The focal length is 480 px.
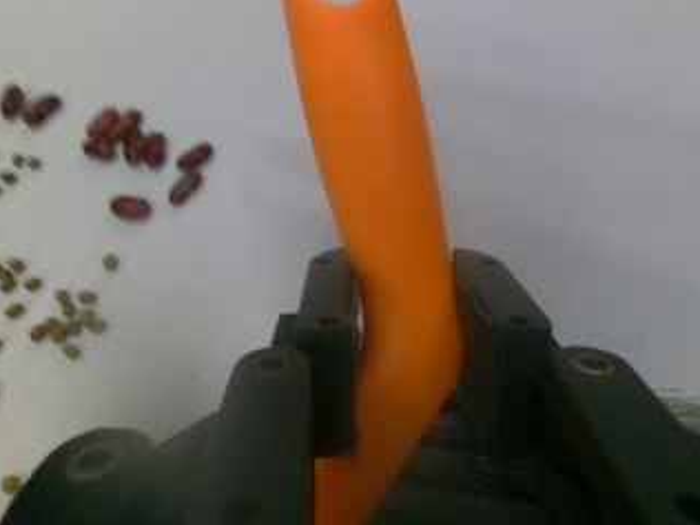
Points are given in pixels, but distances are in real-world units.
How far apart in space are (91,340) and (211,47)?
13.1 centimetres

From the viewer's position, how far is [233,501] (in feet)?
0.15

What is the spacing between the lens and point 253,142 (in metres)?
0.18

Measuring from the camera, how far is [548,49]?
0.609ft

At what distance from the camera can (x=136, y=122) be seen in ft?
0.63

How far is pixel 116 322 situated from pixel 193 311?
0.086ft

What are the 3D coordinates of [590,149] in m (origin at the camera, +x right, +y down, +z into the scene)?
(0.084, -0.039, 0.165)

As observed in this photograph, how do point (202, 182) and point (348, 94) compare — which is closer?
point (348, 94)

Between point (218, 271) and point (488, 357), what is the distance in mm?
110

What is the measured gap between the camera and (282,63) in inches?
7.86

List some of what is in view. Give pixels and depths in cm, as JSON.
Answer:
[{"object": "long orange plastic brush handle", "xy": [384, 207], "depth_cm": 7.9}]

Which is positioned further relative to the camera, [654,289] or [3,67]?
[3,67]

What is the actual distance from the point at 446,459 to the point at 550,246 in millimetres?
91

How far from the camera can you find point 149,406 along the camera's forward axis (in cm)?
14.6

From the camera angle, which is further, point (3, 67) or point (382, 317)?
point (3, 67)

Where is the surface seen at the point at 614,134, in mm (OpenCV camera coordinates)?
(93, -45, 166)

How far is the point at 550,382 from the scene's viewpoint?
0.220ft

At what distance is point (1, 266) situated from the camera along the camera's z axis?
174mm
